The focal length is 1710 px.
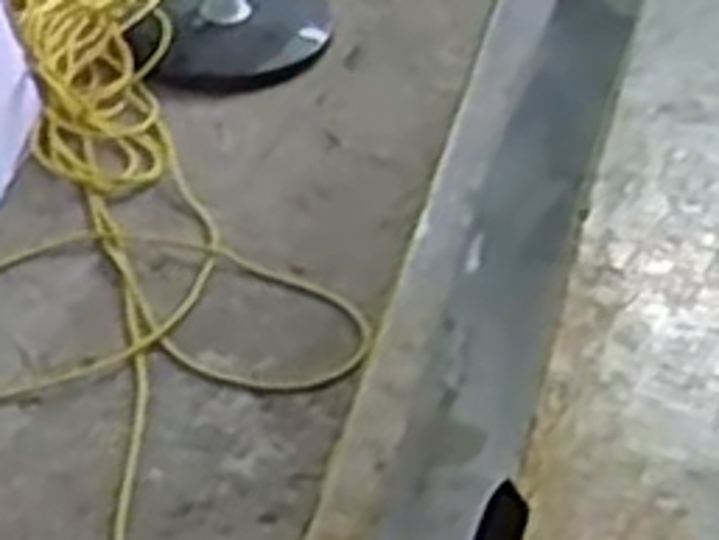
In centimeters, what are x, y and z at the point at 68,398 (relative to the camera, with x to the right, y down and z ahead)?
(-29.1, 12.9, 171.3)

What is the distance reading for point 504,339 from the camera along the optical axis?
560 mm

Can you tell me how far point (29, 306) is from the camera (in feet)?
6.05

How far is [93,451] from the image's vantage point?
165.5 cm

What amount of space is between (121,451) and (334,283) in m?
0.32

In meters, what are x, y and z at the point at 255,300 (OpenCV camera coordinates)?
(-0.111, 0.033, 1.831)

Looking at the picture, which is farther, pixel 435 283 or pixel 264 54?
pixel 264 54

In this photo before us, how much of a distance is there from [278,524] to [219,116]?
65.6 centimetres

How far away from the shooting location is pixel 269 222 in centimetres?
193.2

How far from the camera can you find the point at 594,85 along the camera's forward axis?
2.198 feet

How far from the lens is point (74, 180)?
2.00 metres

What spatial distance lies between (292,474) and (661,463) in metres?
1.10

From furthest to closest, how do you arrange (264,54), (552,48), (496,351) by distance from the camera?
(264,54) → (552,48) → (496,351)

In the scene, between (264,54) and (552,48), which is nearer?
(552,48)

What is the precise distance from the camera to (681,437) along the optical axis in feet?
1.74

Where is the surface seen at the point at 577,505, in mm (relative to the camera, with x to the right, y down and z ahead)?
(64, 69, 503)

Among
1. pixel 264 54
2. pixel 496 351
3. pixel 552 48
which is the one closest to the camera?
pixel 496 351

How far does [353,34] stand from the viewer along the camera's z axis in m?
2.28

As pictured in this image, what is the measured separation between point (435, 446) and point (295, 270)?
133.8 cm

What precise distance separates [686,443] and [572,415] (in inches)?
1.47

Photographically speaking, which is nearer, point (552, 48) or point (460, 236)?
point (460, 236)

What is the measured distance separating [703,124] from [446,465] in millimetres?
219

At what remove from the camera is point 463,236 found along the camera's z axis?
0.61 metres
